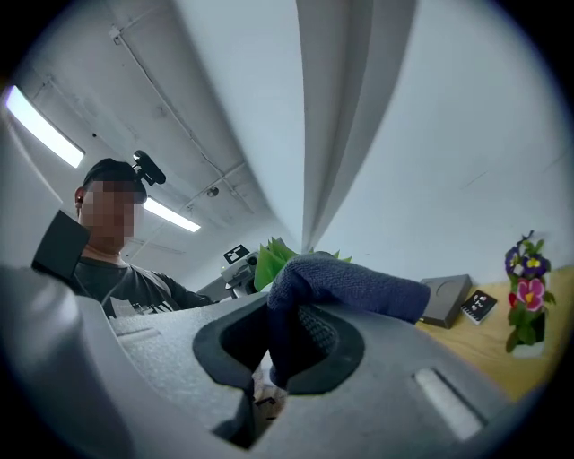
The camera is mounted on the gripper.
<question>How far from the camera would you say the spot at (248,172) is in meters? Number only.</question>
<answer>2.405</answer>
<question>How much distance separates the camera from the soft cloth at (359,288) in meters? Number only. Write "null" for anything that's not in the picture.</question>
<answer>0.077</answer>
